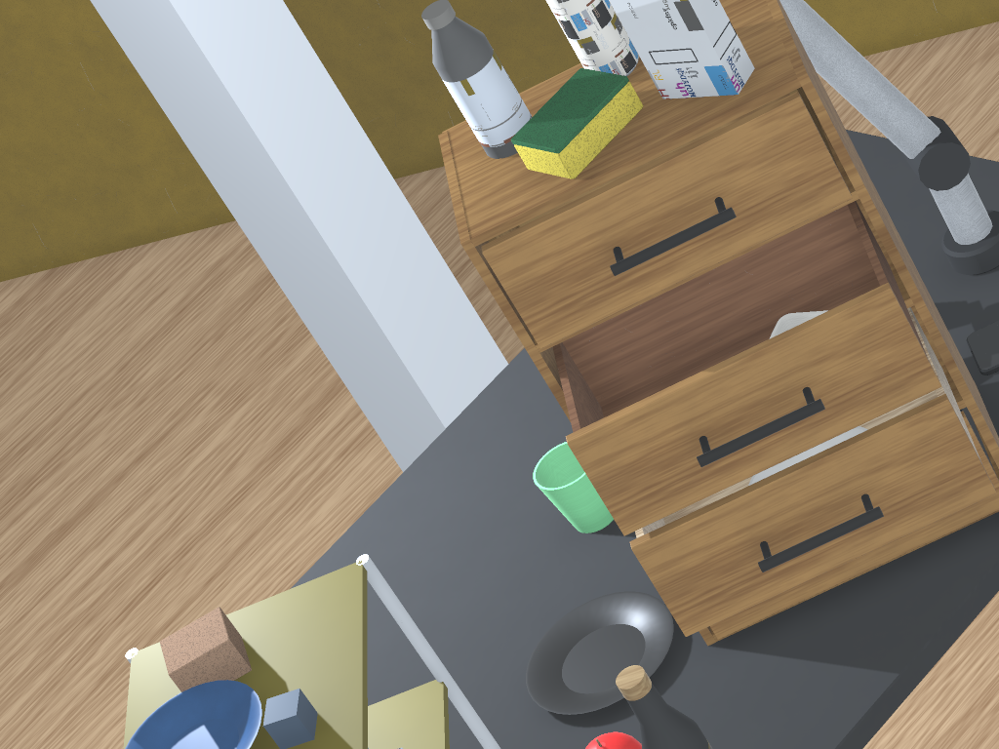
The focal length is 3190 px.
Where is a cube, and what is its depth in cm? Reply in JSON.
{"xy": [290, 719], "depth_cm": 294.3}
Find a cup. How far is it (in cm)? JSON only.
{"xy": [571, 490], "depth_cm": 354.7}
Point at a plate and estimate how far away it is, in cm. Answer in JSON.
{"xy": [598, 651], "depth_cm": 343.5}
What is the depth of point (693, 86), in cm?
303.8
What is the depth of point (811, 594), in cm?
332.9
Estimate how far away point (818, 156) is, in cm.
302.8
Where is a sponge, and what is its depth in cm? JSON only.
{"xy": [577, 123], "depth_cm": 303.5}
